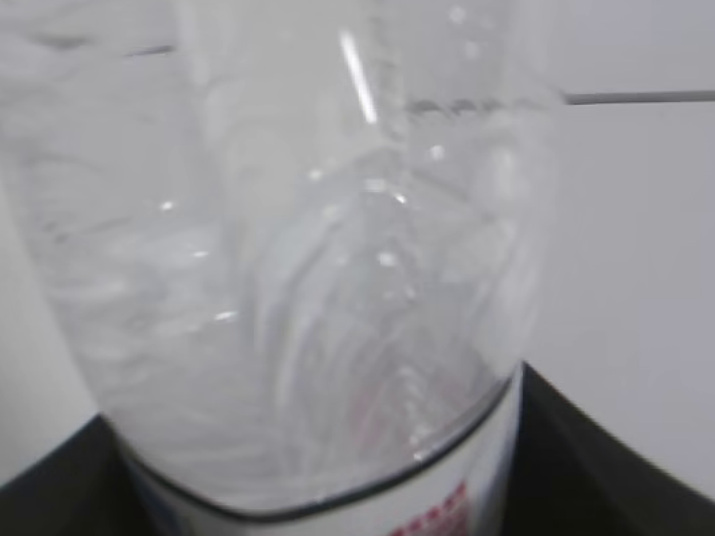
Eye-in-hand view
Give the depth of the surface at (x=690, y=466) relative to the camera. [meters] approximately 0.34 meters
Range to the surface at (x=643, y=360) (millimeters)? approximately 356 millimeters
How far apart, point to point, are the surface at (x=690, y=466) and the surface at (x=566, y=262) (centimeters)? approximately 12 centimeters
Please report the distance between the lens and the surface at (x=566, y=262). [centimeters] approximately 37 centimeters
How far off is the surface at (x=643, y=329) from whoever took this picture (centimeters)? approximately 36 centimeters
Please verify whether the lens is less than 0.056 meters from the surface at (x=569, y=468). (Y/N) N
